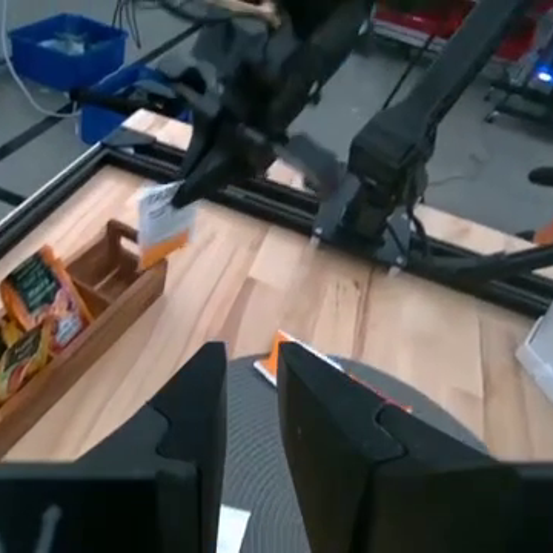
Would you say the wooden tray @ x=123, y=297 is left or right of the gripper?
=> Left, judging by the image.
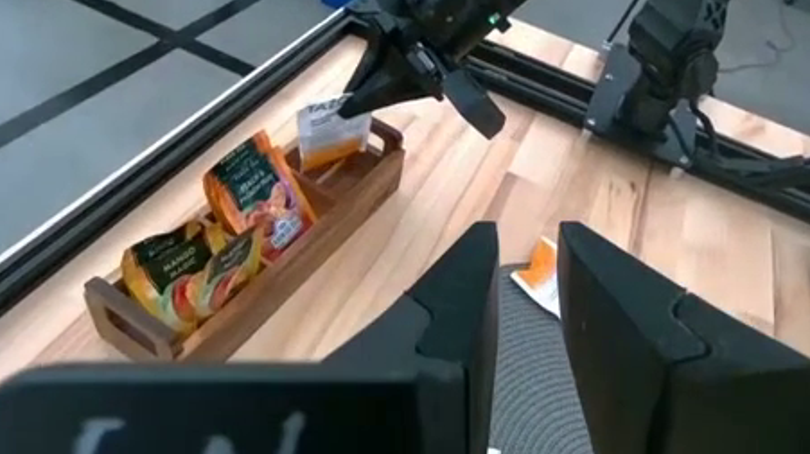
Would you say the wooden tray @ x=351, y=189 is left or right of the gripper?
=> Left, judging by the image.
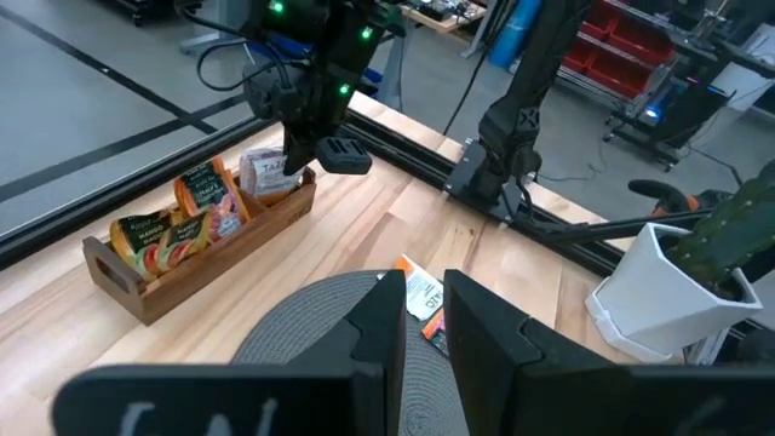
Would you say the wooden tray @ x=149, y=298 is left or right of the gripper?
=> Left, judging by the image.
